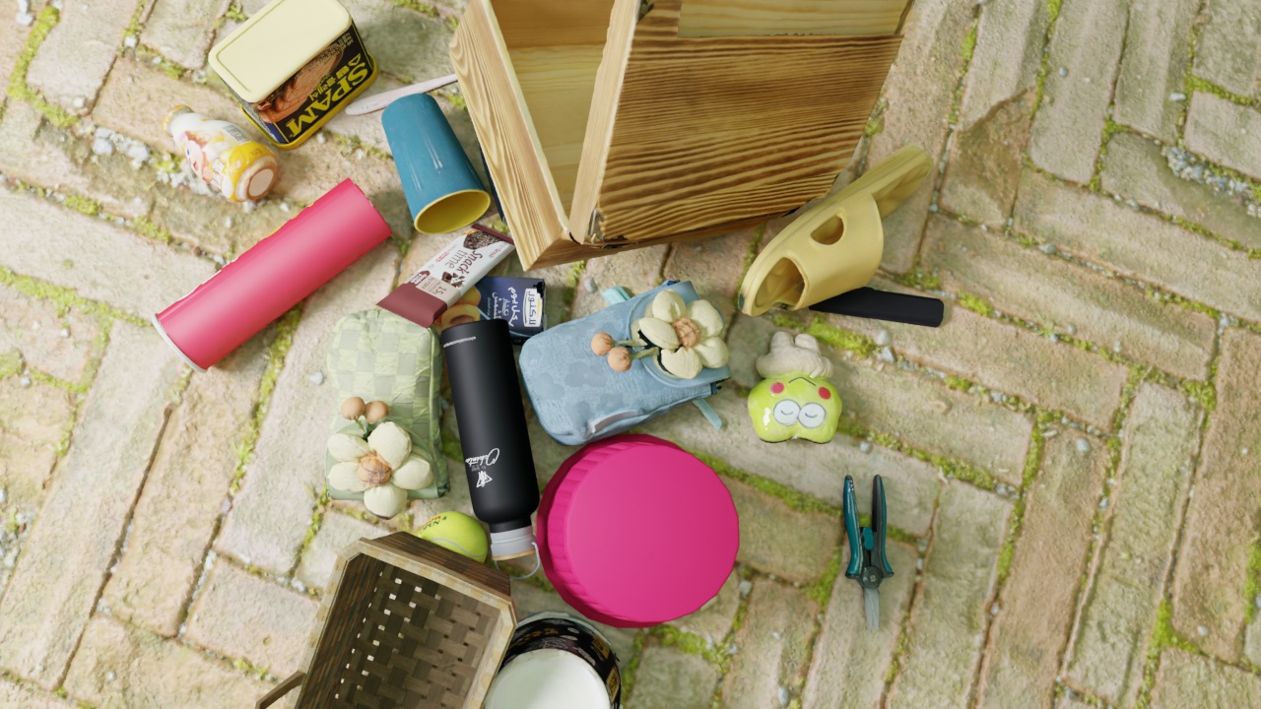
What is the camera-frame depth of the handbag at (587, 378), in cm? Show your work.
Edge pixels: (550, 436), (726, 364)
True span across the line of sight ≈ 17.5 cm
Span in the image = √((726 − 550)² + (436 − 364)²) = 190 px
Focal length ≈ 900 px
Depth = focal length × true span ÷ span in the image = 900 × 17.5 ÷ 190 = 82.9 cm
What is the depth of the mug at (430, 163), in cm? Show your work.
Edge pixels: (413, 94), (456, 230)
True span across the line of sight ≈ 14.1 cm
Span in the image = √((456 − 413)² + (230 − 94)²) = 143 px
Depth = focal length × true span ÷ span in the image = 900 × 14.1 ÷ 143 = 88.7 cm
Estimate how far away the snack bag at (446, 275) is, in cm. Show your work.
Edge pixels: (401, 316), (500, 233)
True span across the line of sight ≈ 12.2 cm
Span in the image = √((500 − 401)² + (316 − 233)²) = 129 px
Depth = focal length × true span ÷ span in the image = 900 × 12.2 ÷ 129 = 85.1 cm
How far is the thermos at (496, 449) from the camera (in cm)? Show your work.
Edge pixels: (474, 321), (525, 578)
True span across the line of sight ≈ 23.7 cm
Span in the image = √((525 − 474)² + (578 − 321)²) = 262 px
Depth = focal length × true span ÷ span in the image = 900 × 23.7 ÷ 262 = 81.4 cm
